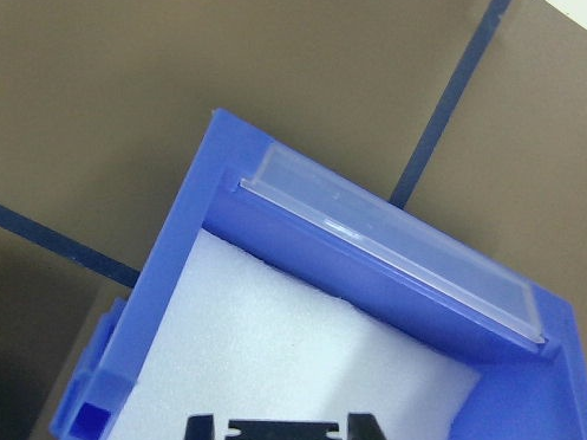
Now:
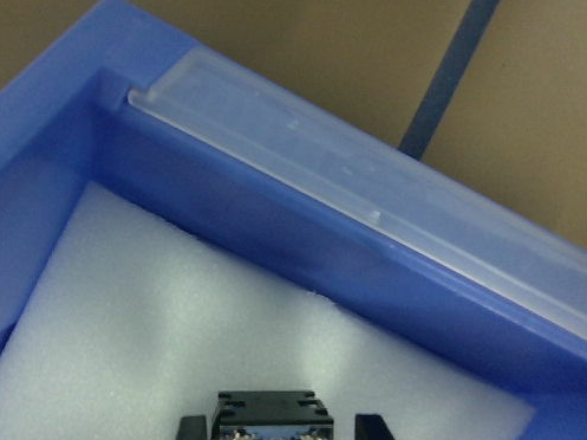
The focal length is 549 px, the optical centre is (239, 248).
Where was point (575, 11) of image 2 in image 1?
[512, 102]
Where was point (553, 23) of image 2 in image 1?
[497, 110]
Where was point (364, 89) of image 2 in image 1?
[369, 155]
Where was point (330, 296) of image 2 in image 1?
[349, 300]
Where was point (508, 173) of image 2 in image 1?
[465, 213]
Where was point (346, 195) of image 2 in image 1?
[368, 241]
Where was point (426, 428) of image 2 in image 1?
[409, 388]
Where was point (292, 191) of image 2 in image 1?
[336, 238]
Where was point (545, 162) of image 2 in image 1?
[490, 206]
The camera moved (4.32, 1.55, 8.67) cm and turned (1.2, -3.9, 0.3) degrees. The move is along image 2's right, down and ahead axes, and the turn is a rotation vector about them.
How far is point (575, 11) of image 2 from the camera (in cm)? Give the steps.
Same point in image 1: (512, 102)
Lens distortion: small
With the camera's turn undone = (512, 102) rotated by (-1.2, 3.9, -0.3) degrees = (558, 107)
Shift in y = 107 - 11 = 96 px
Pixels from centre = 107 - 248 = -141 px
Depth = (focal length × move down - pixels from centre × move ahead) / shift = (549 × 1.55 - (-141) × 8.67) / 96 = (850.95 - (-1222.47)) / 96 = 2073.42 / 96 = 21.6 cm
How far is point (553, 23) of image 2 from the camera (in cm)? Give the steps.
Same point in image 1: (497, 110)
Lens distortion: small
With the camera's turn undone = (497, 110) rotated by (-1.2, 3.9, -0.3) degrees = (542, 116)
Shift in y = 116 - 23 = 93 px
Pixels from centre = 116 - 248 = -132 px
Depth = (focal length × move down - pixels from centre × move ahead) / shift = (549 × 1.55 - (-132) × 8.67) / 93 = (850.95 - (-1144.44)) / 93 = 1995.39 / 93 = 21.5 cm
